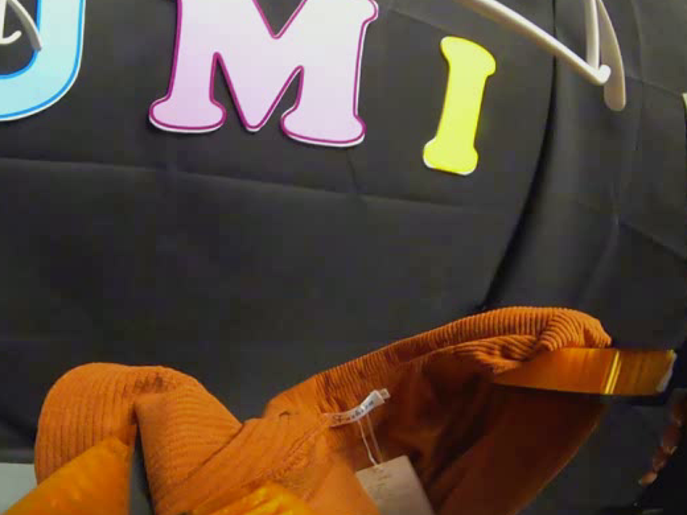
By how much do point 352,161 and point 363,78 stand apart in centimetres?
15.4

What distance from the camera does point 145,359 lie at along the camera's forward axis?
70.5 centimetres

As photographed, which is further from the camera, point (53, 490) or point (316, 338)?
point (316, 338)

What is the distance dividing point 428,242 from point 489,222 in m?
0.168

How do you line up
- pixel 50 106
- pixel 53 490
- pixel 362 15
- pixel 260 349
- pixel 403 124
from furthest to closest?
pixel 260 349 → pixel 403 124 → pixel 362 15 → pixel 50 106 → pixel 53 490

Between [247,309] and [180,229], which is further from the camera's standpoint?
[247,309]

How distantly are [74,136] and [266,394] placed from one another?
0.684 m

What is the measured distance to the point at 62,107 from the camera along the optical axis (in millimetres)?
454

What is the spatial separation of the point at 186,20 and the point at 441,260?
0.650 meters

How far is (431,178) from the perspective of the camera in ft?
2.413

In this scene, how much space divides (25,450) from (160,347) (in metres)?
0.629

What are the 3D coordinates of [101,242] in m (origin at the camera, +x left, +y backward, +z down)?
(0.366, -0.566, -0.025)

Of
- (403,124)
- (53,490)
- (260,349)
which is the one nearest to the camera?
(53,490)

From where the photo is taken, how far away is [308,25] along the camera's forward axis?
55.8 cm

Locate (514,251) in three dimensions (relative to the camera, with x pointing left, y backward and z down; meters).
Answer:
(-0.409, -0.932, -0.008)

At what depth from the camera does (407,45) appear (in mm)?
632

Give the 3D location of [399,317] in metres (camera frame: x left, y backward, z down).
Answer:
(-0.121, -0.859, 0.135)

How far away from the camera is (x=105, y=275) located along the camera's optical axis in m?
0.593

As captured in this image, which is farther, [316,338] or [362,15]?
[316,338]

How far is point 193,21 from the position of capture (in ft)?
1.607

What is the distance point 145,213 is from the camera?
57.8 centimetres

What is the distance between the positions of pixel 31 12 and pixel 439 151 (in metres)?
0.703

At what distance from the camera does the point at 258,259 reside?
69.2 centimetres
